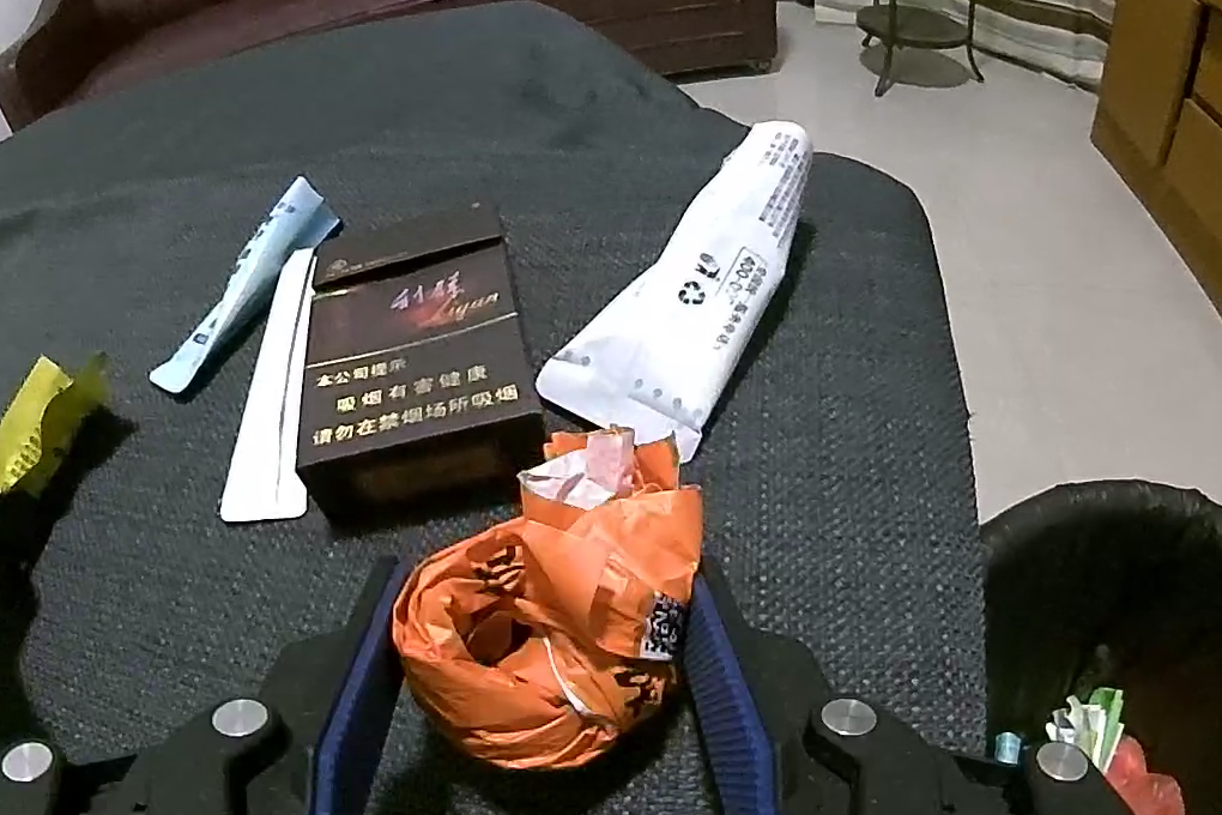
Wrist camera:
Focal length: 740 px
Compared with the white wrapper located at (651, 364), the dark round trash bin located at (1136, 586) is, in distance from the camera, farther.
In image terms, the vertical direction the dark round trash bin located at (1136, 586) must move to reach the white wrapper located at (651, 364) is up.
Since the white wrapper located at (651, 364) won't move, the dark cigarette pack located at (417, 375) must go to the right in the image to meet it.
